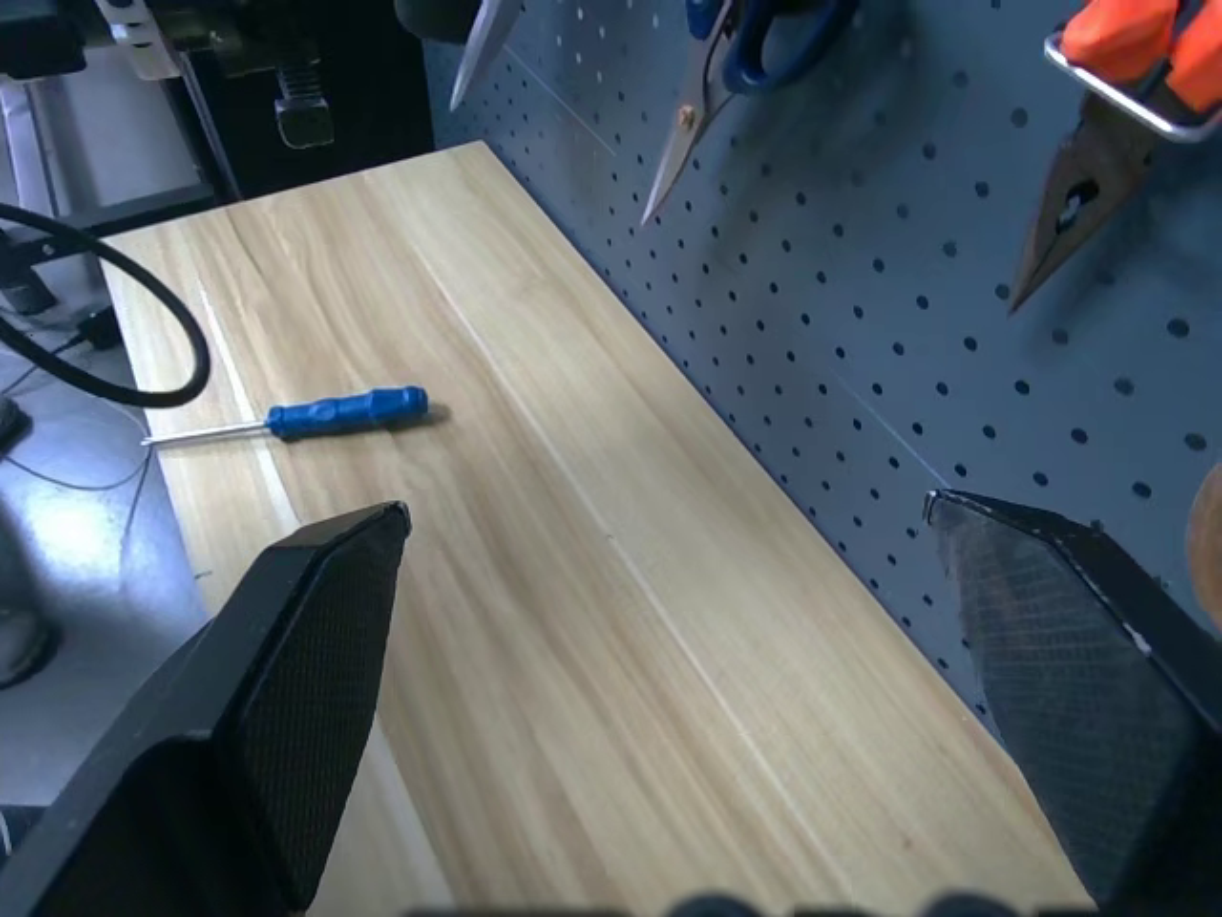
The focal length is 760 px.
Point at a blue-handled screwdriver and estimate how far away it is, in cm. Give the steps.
Pixel: (384, 405)
Edge pixels: (153, 445), (427, 400)
Size in the image = sqrt((427 - 153)**2 + (445 - 400)**2) = 278 px
True size ~ 15.3 cm
Depth = focal length * true size / size in the image = 760 * 15.3 / 278 = 41.8 cm
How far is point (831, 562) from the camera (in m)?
0.39
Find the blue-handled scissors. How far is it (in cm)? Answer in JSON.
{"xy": [728, 29], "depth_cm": 26.8}
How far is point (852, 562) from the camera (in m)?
0.38
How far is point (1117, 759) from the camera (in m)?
0.07
